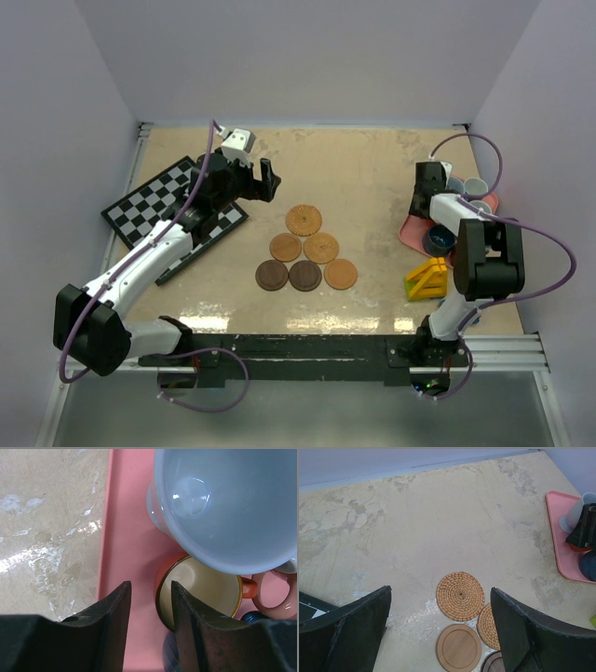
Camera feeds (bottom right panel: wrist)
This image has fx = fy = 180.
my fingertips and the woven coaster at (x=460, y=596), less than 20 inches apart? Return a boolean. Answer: True
